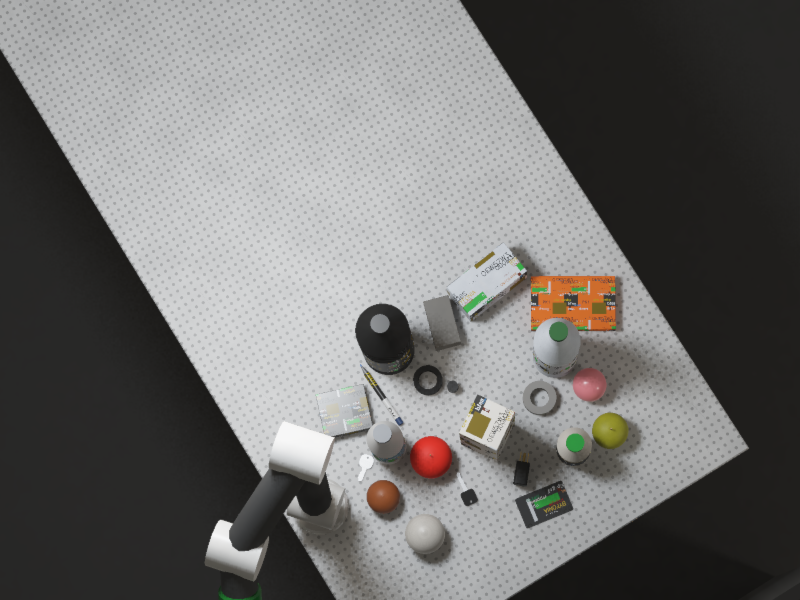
The key at pixel (467, 493) has a depth from the camera of 4.24 m.
Seen from the camera, the box at pixel (344, 411) lies at a depth of 4.24 m.
Measured from the camera, the bottle at pixel (573, 446) is 4.12 m away.
